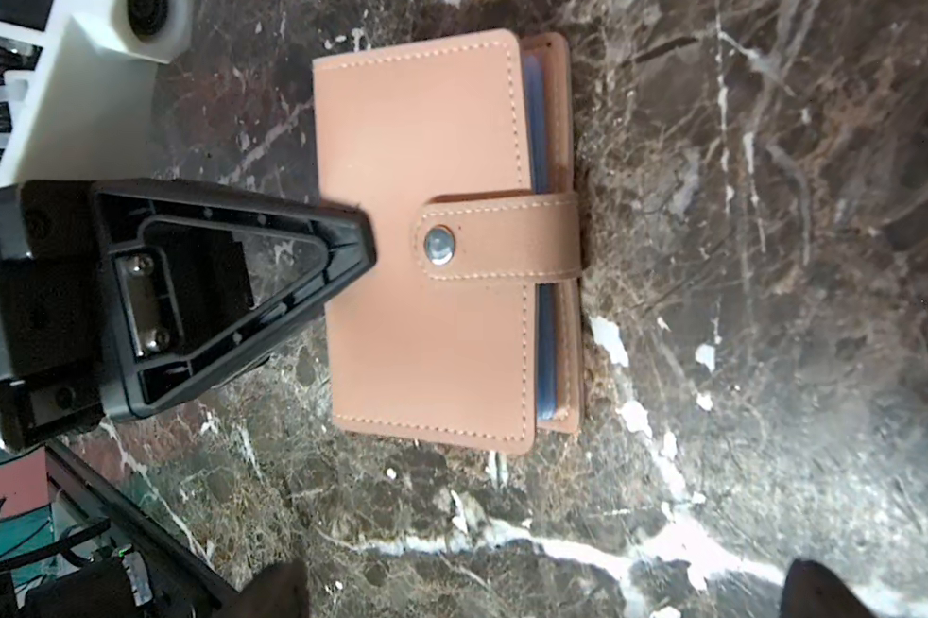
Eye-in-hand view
Horizontally, the card holder at (x=441, y=234) is offset from the gripper to the left.
Looking down the gripper's axis, the fingertips are behind the card holder at (x=441, y=234) by 3.8 in.
